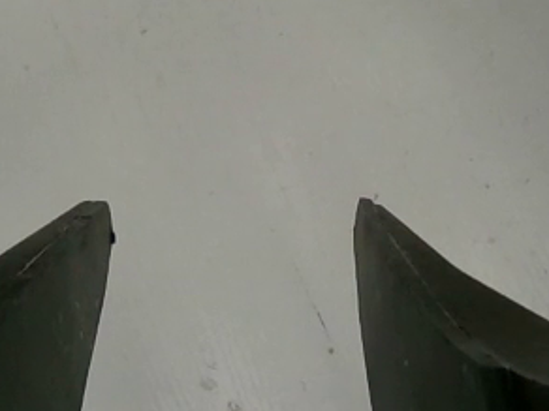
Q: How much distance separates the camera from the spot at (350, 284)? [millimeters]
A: 327 mm.
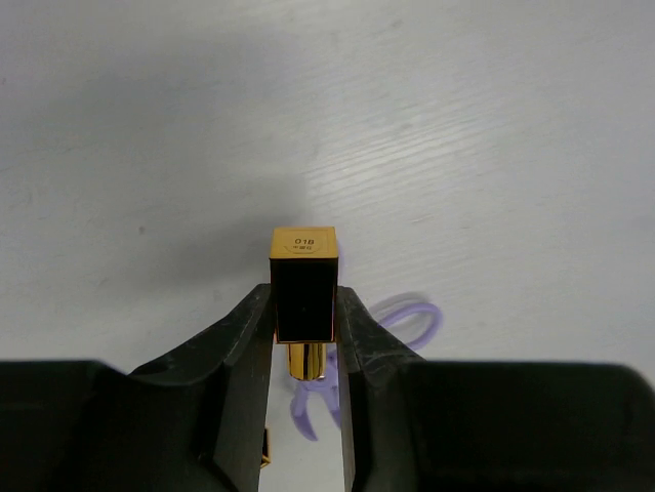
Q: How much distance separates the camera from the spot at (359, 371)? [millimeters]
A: 72 mm.
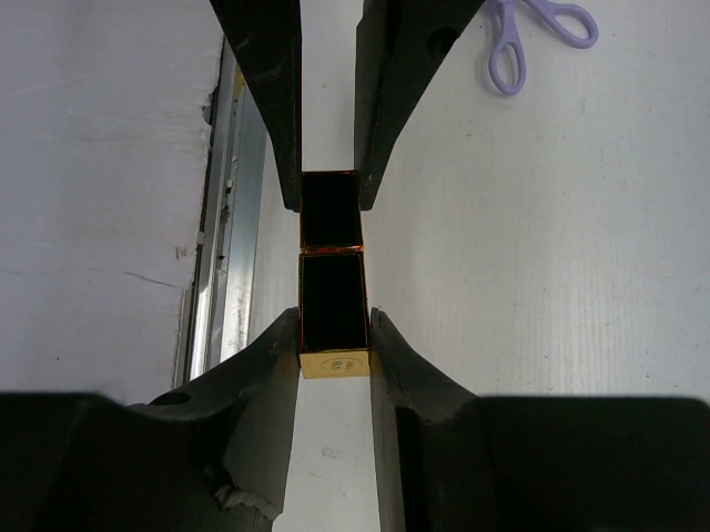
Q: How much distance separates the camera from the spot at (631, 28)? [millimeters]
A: 292 mm.
